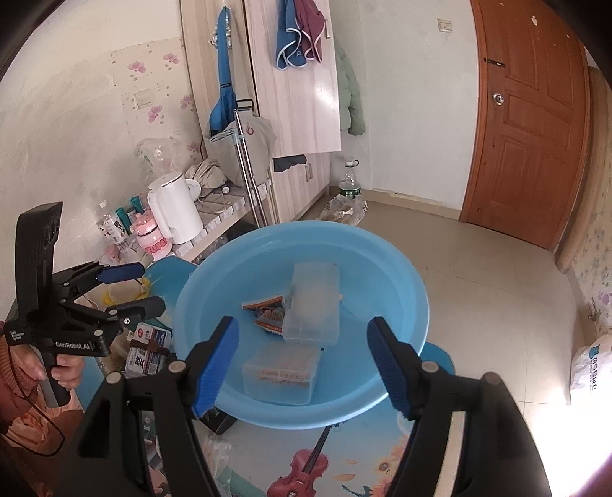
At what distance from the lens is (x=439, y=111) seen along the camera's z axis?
1.01 metres

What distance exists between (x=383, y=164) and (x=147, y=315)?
158.2 cm

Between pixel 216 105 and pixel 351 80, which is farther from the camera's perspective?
pixel 351 80

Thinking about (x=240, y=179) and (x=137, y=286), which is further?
(x=240, y=179)

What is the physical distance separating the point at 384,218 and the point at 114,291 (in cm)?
146.3

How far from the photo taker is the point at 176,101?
849 mm

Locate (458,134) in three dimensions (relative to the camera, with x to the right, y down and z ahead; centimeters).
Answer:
(92.8, -74.2, 103.5)

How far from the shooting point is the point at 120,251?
0.72m

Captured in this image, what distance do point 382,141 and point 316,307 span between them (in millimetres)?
1426

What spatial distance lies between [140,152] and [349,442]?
1146 millimetres

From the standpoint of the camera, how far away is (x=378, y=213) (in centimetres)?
150.7

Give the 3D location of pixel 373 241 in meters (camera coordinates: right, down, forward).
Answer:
(0.086, -0.020, 0.278)

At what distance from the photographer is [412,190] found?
1.44m

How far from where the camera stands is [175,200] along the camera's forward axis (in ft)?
2.05

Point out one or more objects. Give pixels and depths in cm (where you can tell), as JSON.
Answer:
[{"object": "tall clear box", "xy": [314, 302]}, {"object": "light blue plastic basin", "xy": [214, 291], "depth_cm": 27.2}, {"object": "pink cup", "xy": [153, 237], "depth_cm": 61.2}, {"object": "white kettle", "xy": [174, 212], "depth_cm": 63.2}, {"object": "water bottle", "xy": [350, 184]}, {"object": "wooden door", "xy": [532, 126]}]

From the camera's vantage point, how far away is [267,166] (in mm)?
965

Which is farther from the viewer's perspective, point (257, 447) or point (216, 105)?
point (216, 105)

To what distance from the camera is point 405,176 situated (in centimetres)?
140.0
